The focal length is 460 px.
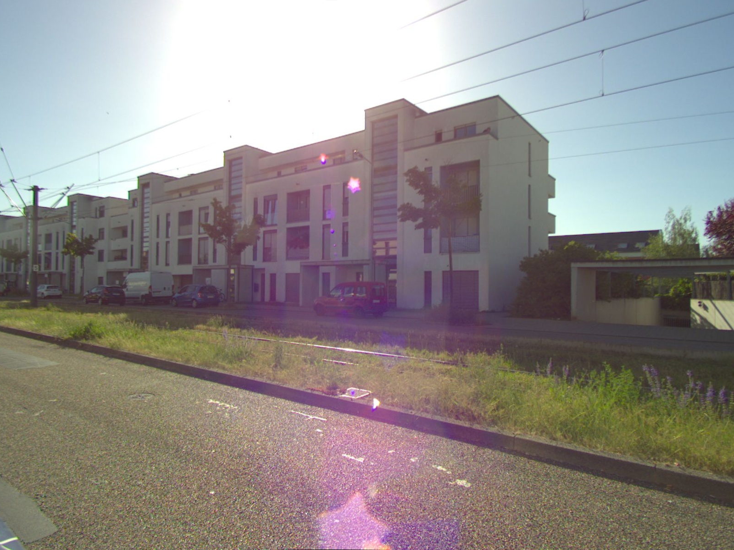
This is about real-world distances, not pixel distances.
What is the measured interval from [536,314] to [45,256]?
69050mm

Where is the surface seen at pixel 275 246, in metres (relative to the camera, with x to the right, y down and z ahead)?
(-7.34, -2.22, 36.31)

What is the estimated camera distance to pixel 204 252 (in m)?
41.9

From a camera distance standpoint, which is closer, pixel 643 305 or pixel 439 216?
pixel 439 216

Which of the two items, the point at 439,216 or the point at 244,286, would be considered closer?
the point at 439,216

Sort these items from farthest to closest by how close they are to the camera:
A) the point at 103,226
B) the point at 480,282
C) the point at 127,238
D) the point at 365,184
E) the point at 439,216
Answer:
the point at 103,226
the point at 127,238
the point at 365,184
the point at 480,282
the point at 439,216

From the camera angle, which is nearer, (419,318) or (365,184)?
(419,318)

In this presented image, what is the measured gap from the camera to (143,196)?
162 feet

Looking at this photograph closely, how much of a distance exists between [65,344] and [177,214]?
37.4m

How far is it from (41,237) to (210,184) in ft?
125

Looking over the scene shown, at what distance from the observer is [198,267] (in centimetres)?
4214

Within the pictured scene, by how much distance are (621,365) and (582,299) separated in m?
13.4

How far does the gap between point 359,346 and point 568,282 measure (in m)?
14.7

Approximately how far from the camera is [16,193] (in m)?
24.8

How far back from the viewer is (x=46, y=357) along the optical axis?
334 inches

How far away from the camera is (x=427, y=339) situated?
1292cm

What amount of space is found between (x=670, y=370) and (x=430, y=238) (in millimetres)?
20257

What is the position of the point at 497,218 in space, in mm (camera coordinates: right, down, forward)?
(7497, -3176, 27140)

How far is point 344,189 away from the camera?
32276mm

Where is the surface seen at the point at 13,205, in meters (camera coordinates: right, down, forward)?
(-21.02, -4.02, 25.79)

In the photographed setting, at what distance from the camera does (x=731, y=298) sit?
81.8 ft

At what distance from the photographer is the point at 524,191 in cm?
3137

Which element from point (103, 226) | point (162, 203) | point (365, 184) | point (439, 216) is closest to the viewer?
point (439, 216)
